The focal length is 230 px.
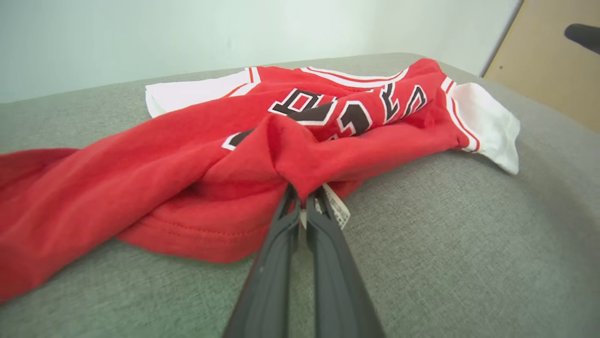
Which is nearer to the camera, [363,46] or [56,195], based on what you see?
[56,195]

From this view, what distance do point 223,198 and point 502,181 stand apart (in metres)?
0.253

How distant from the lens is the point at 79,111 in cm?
19.9

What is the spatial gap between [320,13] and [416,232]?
570 millimetres

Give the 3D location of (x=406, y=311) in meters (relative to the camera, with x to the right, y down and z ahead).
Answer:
(0.058, 0.071, 0.119)

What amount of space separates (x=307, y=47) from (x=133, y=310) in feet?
2.020

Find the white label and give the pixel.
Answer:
[335,206]

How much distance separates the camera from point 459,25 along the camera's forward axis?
2.588 feet

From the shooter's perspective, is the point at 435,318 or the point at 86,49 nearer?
the point at 435,318

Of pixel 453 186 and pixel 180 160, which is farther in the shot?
pixel 453 186

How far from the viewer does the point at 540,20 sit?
0.792 meters

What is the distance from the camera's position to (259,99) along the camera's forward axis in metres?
0.182

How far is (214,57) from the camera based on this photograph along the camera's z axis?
471 mm

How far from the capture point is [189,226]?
0.113 metres

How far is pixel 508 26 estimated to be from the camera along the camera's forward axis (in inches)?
36.72

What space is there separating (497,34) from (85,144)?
4.768 ft

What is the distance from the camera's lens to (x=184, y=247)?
114mm

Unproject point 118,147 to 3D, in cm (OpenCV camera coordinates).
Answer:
(-10.4, -1.8, 12.7)
